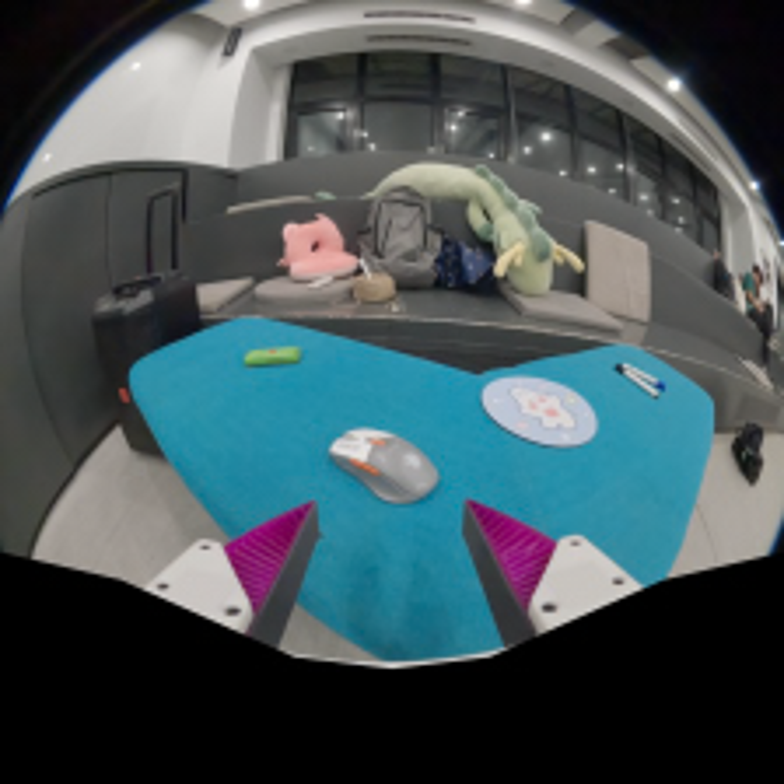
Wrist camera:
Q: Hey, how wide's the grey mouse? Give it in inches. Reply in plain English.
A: Just about 2.2 in.
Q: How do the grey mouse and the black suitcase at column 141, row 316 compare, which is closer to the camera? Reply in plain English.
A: The grey mouse, it seems.
